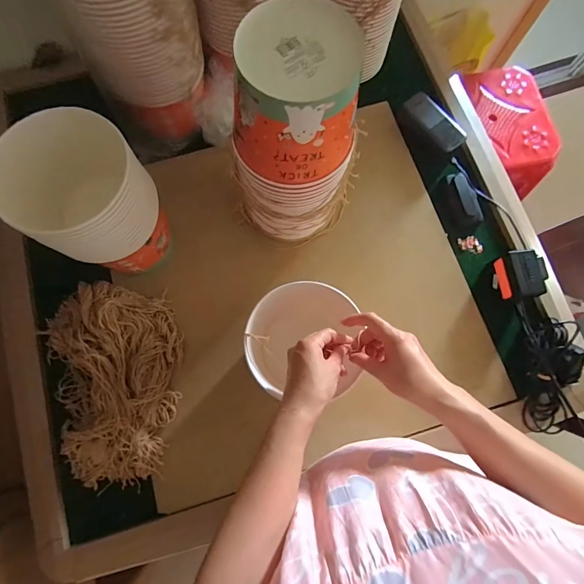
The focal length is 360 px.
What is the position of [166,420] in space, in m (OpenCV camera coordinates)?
(-0.201, 0.205, 0.579)

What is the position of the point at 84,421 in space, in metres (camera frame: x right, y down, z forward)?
(-0.331, 0.206, 0.575)

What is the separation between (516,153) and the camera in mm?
899

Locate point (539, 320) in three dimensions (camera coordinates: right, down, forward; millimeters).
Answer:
(411, 48, 617)

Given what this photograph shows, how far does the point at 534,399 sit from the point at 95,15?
82.8 cm

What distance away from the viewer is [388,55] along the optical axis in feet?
2.439

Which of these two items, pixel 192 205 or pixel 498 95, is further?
pixel 498 95

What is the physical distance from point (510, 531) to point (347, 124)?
0.408 meters

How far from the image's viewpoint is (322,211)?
0.586 meters

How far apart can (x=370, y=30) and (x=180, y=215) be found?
1.519 ft

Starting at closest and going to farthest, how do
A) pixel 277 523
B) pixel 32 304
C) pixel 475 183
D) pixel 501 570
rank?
1. pixel 501 570
2. pixel 277 523
3. pixel 32 304
4. pixel 475 183

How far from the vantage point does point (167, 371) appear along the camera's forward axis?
58.4cm

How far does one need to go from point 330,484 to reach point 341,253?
0.393 meters

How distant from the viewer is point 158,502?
556mm

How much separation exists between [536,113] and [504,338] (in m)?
0.662

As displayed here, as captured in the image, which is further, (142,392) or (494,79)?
(494,79)

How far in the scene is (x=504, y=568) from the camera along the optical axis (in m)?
0.252

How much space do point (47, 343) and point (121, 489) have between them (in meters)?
0.274

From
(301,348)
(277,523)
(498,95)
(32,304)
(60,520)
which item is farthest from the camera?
(498,95)

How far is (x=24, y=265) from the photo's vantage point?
2.011ft

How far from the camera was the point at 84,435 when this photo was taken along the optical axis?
1.701ft

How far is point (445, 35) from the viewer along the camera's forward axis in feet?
3.583

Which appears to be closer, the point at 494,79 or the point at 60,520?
the point at 60,520
